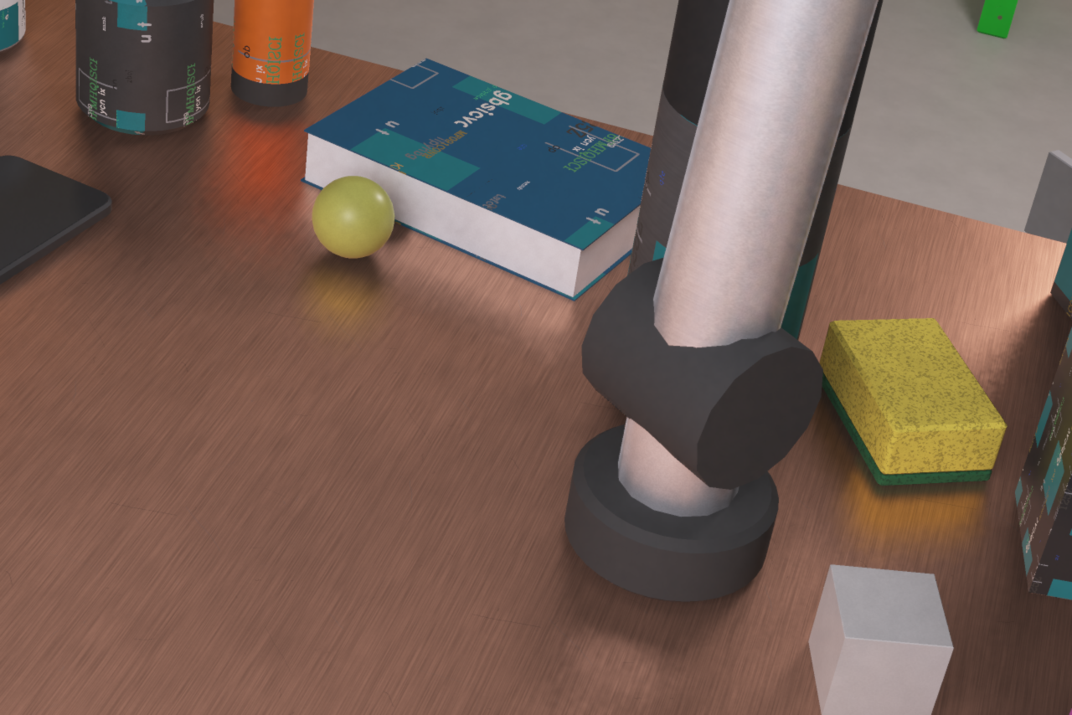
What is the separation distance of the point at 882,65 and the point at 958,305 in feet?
5.696

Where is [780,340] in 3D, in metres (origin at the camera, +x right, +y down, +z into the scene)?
(0.098, -0.007, 0.795)

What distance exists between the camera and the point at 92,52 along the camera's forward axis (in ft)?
3.562

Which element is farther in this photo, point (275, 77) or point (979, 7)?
point (979, 7)

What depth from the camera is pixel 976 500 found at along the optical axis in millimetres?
935

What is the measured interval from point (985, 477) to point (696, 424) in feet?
0.726

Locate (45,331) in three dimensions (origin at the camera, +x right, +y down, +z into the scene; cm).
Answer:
(-23.5, -1.2, 94.8)

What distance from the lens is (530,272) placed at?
1039mm

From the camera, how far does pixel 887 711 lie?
801 millimetres

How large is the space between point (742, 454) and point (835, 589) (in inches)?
2.61

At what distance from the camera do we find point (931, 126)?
2.619 meters

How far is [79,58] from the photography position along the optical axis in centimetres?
109.9

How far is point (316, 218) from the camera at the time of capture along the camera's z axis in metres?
1.017

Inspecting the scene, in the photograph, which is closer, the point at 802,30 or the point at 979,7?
the point at 802,30

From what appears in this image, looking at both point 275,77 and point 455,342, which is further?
point 275,77

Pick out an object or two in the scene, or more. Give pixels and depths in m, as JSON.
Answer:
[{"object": "book", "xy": [490, 174], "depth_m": 1.062}, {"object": "sponge", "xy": [910, 402], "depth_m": 0.933}]

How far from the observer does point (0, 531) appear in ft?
2.720

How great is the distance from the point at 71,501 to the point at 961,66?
2145 millimetres
